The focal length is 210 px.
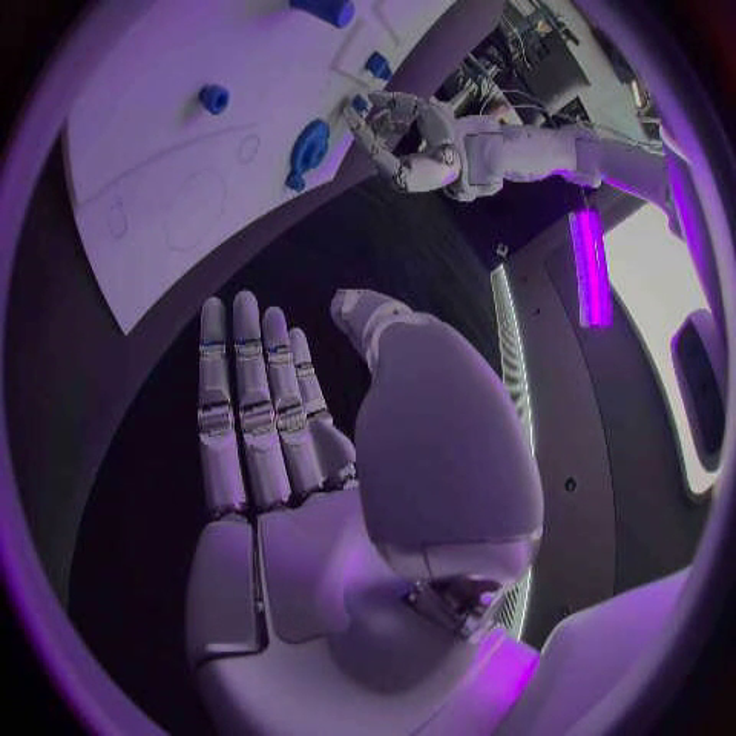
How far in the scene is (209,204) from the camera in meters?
0.130

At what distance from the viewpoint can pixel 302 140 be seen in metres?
0.172

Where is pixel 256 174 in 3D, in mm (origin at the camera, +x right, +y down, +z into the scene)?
(-108, -159, 160)

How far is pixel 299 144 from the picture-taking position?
175mm

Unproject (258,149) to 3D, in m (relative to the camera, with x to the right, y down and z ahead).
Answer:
(-0.097, -0.162, 0.136)

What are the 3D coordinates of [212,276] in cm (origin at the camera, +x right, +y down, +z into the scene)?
(-19.7, -9.6, 22.0)

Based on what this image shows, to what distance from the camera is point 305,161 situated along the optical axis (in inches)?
7.90

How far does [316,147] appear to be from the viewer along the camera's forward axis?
0.633 feet

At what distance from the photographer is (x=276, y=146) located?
0.154m

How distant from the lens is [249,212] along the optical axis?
194 millimetres

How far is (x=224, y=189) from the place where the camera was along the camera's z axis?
0.136 m

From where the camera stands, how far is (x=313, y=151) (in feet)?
0.637
